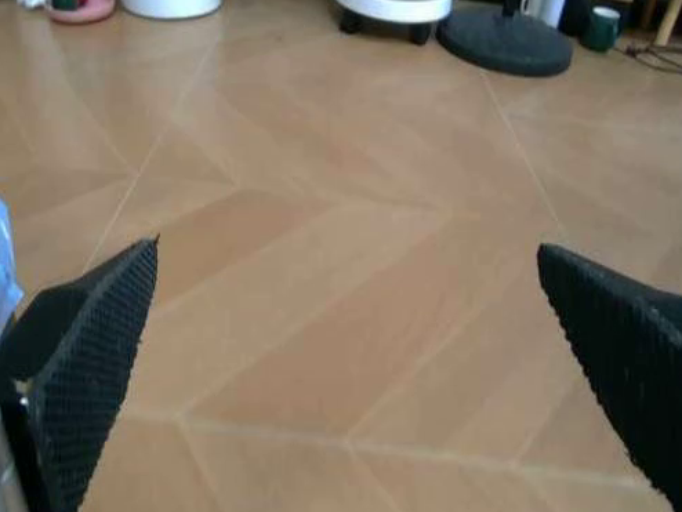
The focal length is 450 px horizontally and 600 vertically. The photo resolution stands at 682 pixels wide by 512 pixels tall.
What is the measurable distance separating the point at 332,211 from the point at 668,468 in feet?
2.44

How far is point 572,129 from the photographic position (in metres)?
1.16

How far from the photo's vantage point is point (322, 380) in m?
0.59

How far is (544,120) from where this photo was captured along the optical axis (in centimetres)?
117.2

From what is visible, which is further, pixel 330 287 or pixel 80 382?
pixel 330 287

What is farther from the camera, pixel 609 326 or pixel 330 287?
pixel 330 287

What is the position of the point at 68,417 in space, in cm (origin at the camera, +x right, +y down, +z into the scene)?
(-4.9, 2.2, 7.6)

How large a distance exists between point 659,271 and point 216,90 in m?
0.97

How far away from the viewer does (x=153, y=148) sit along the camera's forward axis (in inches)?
35.12

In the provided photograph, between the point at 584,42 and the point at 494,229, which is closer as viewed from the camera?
the point at 494,229

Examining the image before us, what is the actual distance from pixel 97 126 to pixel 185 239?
38.4 centimetres

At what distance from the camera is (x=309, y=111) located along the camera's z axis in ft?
3.50

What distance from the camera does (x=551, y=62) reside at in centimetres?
134.7

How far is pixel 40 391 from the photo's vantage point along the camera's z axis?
6.9 centimetres

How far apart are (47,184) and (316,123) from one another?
565mm

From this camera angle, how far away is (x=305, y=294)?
2.235 feet

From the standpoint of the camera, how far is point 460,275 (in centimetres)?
75.4

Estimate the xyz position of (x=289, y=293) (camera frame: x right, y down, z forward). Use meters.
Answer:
(-0.079, 0.042, 0.680)

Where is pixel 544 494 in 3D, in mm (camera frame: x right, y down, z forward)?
(231, 204, 532)

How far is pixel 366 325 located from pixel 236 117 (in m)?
0.55

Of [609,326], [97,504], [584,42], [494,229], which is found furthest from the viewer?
[584,42]

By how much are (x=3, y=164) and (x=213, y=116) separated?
42.7 centimetres

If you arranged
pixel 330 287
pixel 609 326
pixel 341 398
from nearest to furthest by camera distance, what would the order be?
pixel 609 326, pixel 341 398, pixel 330 287
